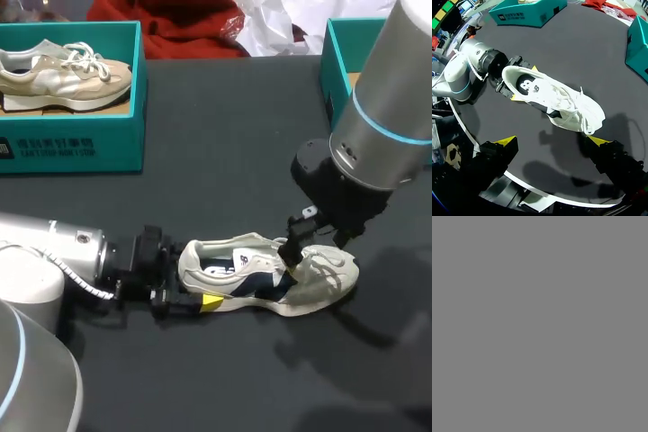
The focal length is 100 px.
(1) Measured from the camera, is the point at [504, 124] farther than the shoe at pixel [554, 96]? Reply YES or NO.
Solution: YES
(2) Depth reading at the point at [607, 125]? Tell me briefly.
Solution: I'd estimate 244 mm.
(3) In this picture, how far from the camera is the point at [577, 111]? Tell me briefly.
Solution: Close to 195 mm.
